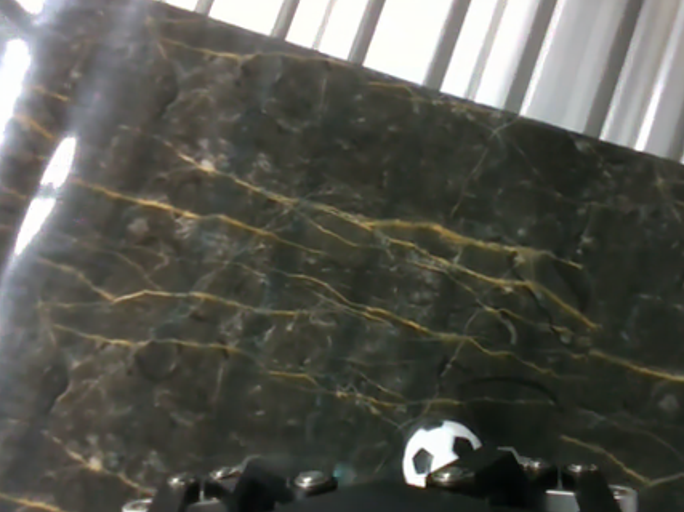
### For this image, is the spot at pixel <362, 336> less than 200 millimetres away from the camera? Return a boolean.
False

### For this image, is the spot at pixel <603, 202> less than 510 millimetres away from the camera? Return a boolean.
True

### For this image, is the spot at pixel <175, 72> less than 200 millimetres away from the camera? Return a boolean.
False

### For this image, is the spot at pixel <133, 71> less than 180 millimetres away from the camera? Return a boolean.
False

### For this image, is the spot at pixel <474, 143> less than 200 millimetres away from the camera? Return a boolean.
False

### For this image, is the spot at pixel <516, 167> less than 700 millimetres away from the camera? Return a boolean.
True

